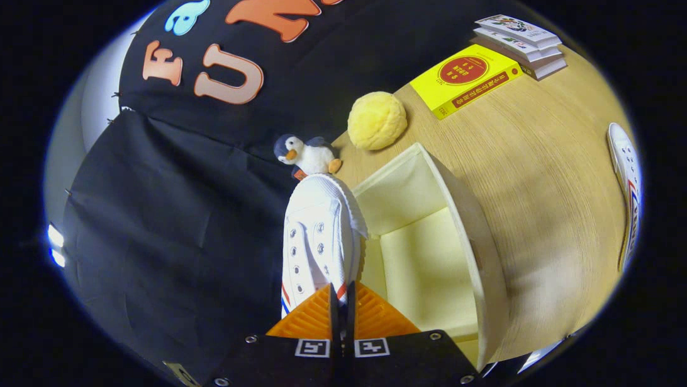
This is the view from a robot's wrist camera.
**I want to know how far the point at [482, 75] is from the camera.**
27.5 cm

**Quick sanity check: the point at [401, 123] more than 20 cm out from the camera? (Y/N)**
Y

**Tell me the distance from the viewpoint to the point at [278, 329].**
7.4 cm

